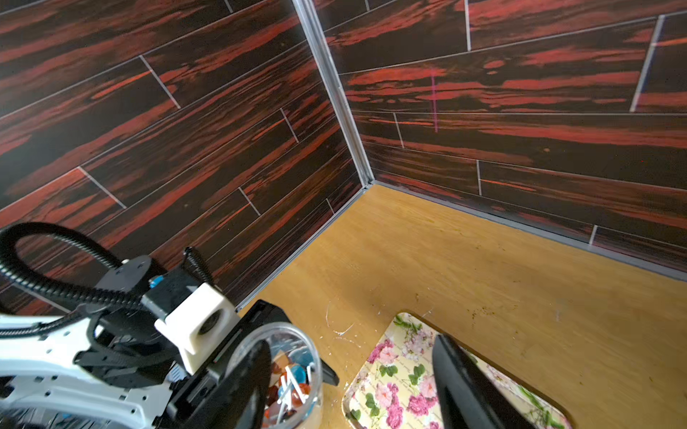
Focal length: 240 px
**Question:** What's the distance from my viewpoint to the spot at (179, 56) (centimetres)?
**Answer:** 55.5 cm

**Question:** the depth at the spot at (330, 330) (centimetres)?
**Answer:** 57.7 cm

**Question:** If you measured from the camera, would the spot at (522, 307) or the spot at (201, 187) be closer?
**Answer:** the spot at (522, 307)

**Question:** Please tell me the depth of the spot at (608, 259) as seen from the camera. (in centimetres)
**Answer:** 44.8 cm

